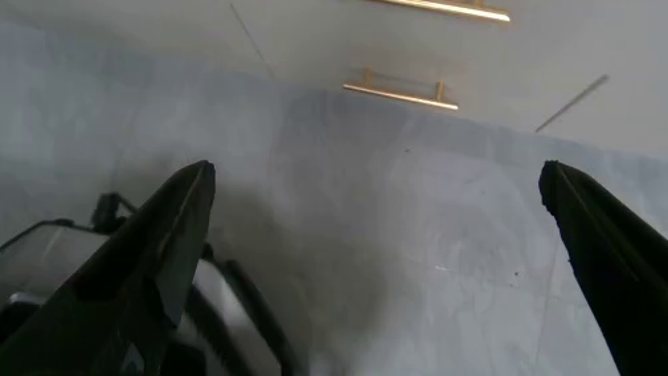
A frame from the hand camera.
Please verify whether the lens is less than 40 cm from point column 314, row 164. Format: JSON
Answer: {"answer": false}
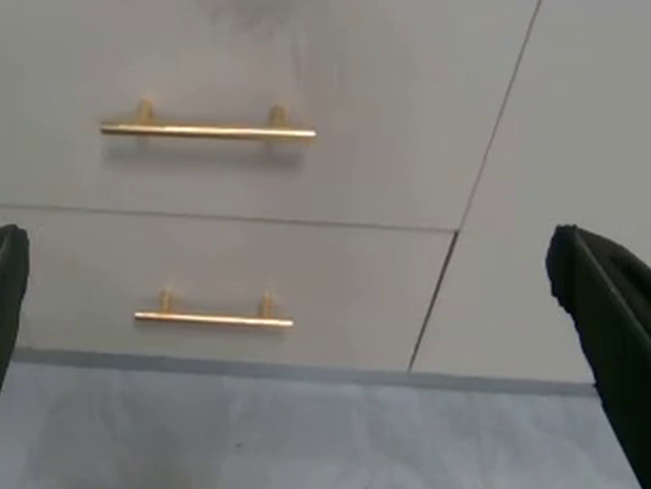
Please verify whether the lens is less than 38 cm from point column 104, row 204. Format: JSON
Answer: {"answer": false}
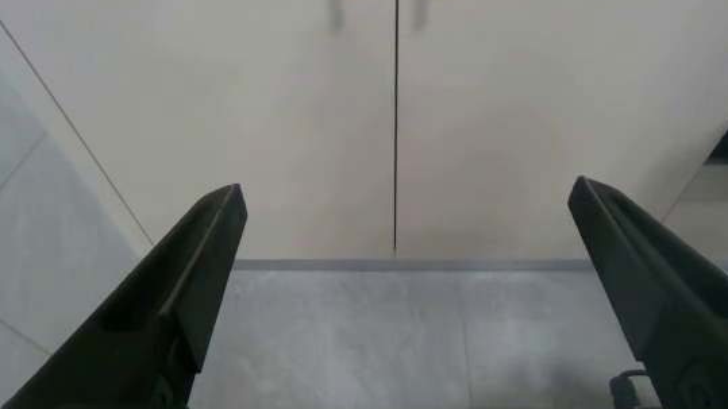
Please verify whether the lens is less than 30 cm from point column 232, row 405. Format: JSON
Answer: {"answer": false}
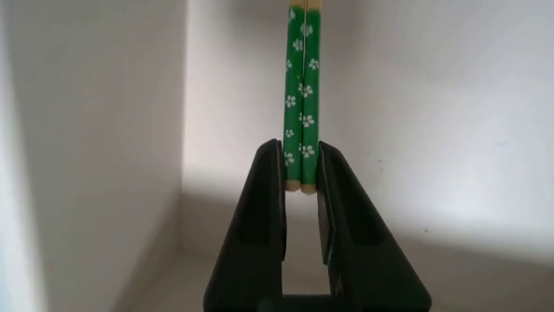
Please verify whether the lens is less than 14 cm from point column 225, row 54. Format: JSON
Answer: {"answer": false}
